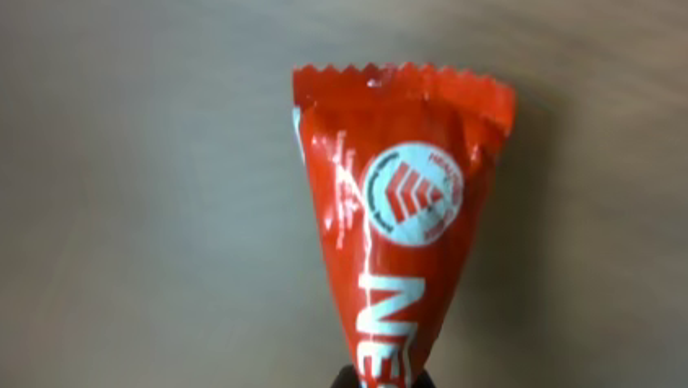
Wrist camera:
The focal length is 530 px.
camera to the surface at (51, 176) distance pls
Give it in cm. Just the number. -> 15.2
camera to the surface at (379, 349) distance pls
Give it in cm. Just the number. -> 7.5
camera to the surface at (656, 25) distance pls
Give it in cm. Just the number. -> 7.8
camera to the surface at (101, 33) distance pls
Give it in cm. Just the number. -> 12.7
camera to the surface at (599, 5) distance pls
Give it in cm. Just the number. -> 8.1
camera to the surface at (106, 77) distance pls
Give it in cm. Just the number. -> 13.1
